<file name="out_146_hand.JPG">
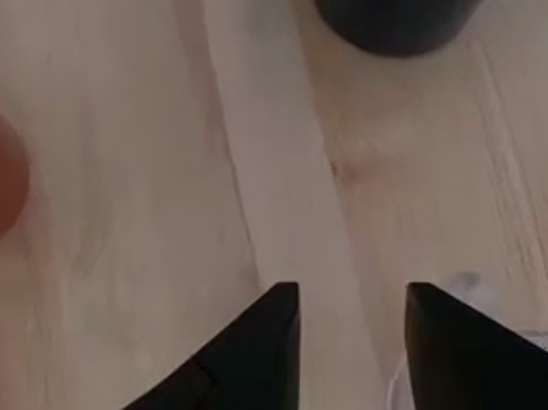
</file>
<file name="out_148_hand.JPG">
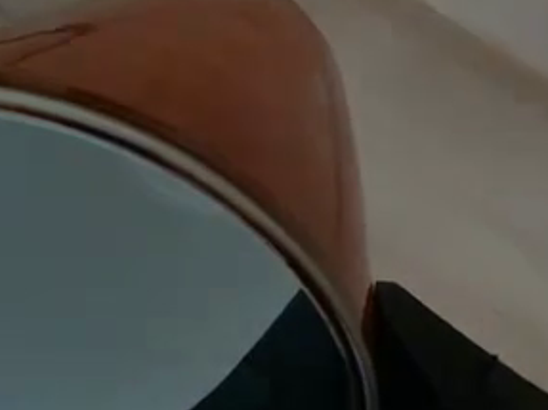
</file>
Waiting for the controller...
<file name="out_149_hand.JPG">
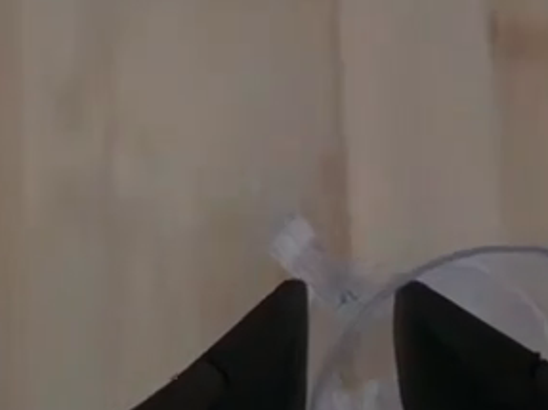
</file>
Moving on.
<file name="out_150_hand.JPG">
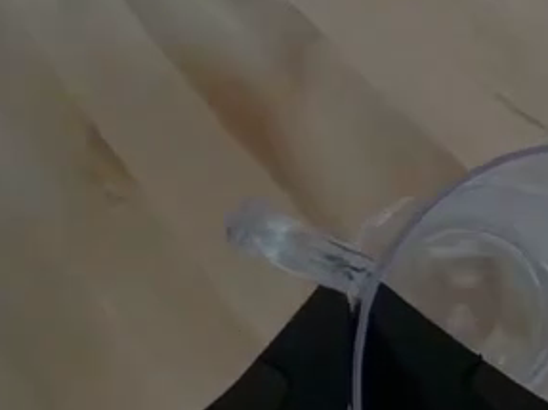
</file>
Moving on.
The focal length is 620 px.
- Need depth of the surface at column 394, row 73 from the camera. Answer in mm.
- 218 millimetres
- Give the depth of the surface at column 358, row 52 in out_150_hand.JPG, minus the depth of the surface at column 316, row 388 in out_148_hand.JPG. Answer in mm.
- 152 millimetres
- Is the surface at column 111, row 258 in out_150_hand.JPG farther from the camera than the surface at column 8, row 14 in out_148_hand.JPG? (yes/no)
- No
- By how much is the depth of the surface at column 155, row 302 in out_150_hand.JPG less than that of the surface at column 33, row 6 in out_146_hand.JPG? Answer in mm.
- 80 millimetres
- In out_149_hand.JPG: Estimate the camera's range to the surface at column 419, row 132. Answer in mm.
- 181 millimetres
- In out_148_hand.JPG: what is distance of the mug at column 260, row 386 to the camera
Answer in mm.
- 68 millimetres
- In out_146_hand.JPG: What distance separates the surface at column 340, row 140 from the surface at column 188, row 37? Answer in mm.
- 93 millimetres
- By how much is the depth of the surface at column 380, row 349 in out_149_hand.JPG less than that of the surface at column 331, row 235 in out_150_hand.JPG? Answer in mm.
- 40 millimetres
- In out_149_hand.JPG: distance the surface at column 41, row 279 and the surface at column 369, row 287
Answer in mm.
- 92 millimetres
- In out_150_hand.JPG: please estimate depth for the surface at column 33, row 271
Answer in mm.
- 261 millimetres
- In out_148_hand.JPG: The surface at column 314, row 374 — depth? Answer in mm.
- 73 millimetres
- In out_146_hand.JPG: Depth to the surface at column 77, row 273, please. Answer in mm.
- 294 millimetres
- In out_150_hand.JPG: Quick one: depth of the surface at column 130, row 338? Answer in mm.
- 238 millimetres
